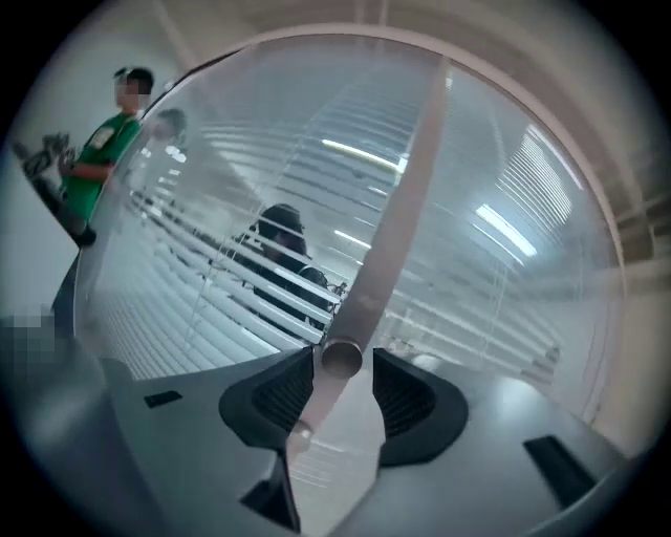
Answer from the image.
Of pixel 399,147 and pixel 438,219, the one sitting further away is pixel 399,147.
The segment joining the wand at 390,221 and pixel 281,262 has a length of 10.3 cm.
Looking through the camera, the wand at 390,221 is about 12.7 cm away.
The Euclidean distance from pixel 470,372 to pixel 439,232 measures 14.1 cm.
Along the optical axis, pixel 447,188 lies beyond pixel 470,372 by 2.8 cm.
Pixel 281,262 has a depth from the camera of 14.2 cm.
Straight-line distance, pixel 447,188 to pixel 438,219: 4.4 cm.
